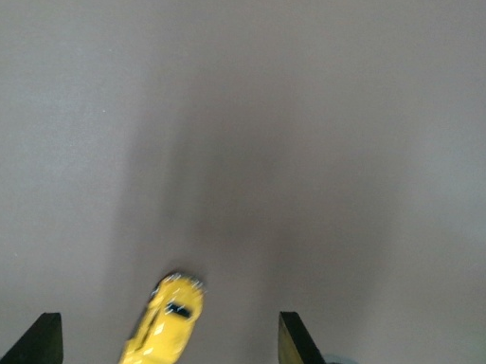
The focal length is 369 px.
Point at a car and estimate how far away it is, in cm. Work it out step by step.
Position in the image: (163, 328)
Opposite edges: (141, 317), (187, 342)
Apparent size = √((187 - 141)² + (342 - 317)²) = 52 px
True size ≈ 4.8 cm
Distance = focal length × true size / apparent size = 369 × 4.8 / 52 = 34.1 cm
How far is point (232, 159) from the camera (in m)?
0.348
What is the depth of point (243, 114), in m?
0.344
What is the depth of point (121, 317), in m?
0.350
